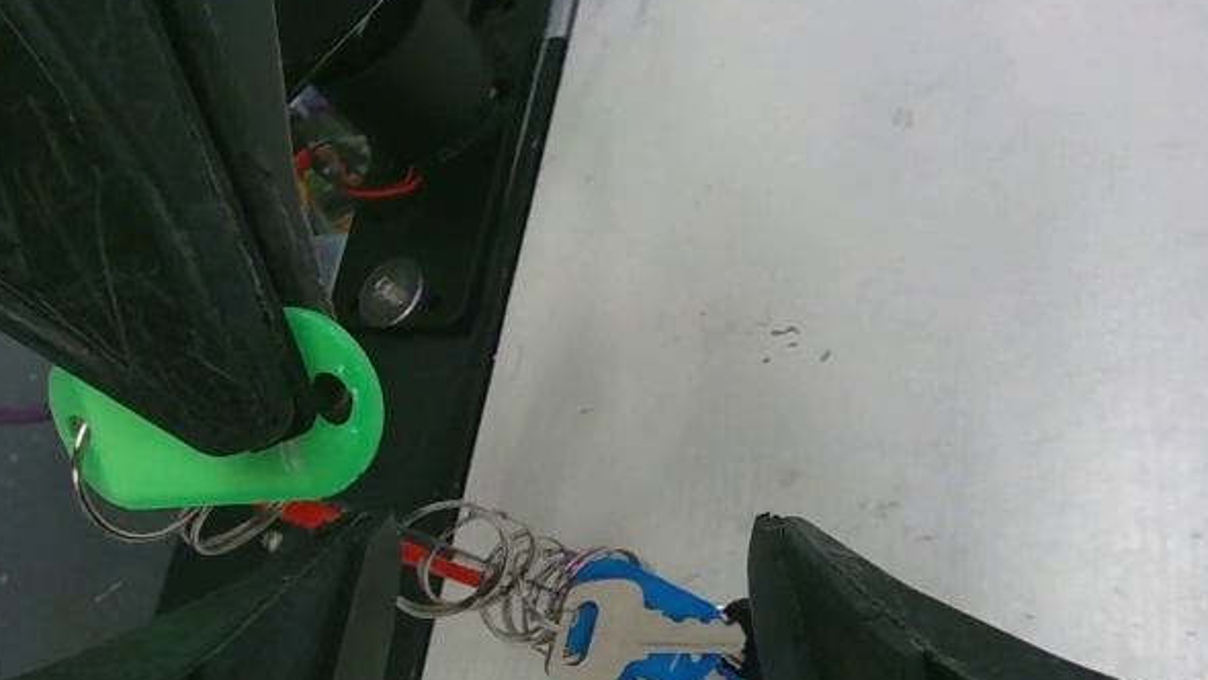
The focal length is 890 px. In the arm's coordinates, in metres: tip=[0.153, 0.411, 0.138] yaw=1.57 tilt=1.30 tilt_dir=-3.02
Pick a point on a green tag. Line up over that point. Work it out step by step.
Green tag: at (185, 476)
Going straight down, the gripper lands at: (569, 537)
Gap right in the image ~ -0.022 m
Gap up in the image ~ -0.005 m, after correcting for the viewing angle (in raw pixels, the point is above the landing spot)
Image right, in the arm's axes = (cos(yaw), sin(yaw)) = (cos(1.57), sin(1.57)) = (0.001, 1.000)
Image up, in the arm's axes = (-sin(yaw), cos(yaw)) = (-1.000, 0.001)
Move = gap right * image right + gap up * image up = -0.022 * (0.001, 1.000) + (-0.005) * (-1.000, 0.001) = (0.005, -0.022) m
New position = tip + move = (0.153, 0.411) + (0.005, -0.022) = (0.158, 0.389) m
Distance to move = sqrt(0.005**2 + (-0.022)**2) = 0.023 m
Lined up to begin with (within 0.02 m)? 0.023 >= 0.02, so no
